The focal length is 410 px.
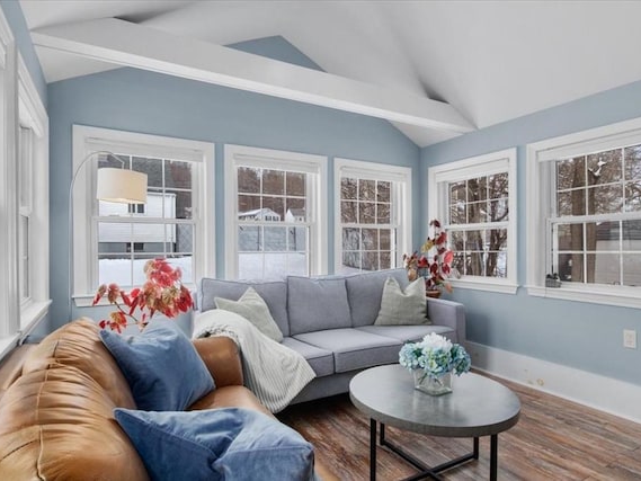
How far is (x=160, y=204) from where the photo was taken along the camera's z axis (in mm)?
3438

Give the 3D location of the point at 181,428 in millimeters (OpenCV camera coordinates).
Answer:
(-333, 452, 985)

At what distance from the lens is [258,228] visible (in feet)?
12.8

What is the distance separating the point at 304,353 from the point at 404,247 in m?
2.28

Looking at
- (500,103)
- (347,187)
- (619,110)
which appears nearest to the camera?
(619,110)

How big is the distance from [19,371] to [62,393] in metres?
0.53

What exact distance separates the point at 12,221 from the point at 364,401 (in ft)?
5.93

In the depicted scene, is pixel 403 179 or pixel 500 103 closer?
pixel 500 103

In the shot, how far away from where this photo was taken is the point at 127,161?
3306mm

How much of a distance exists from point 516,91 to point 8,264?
3666 mm

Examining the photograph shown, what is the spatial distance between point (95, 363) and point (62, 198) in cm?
210

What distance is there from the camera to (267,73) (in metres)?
3.05

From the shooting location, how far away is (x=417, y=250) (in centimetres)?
477

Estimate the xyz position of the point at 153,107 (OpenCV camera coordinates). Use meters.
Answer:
(-1.36, -1.08, 3.33)

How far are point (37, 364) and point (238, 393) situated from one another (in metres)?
0.97

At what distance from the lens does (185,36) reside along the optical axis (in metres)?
2.97

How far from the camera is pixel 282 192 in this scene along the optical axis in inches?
159

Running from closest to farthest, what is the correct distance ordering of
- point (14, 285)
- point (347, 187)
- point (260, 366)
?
point (14, 285), point (260, 366), point (347, 187)

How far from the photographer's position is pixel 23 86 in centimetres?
209

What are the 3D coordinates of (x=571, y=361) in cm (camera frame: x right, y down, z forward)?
(199, 95, 332)

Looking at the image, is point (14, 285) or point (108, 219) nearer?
point (14, 285)

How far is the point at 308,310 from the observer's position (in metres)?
3.49
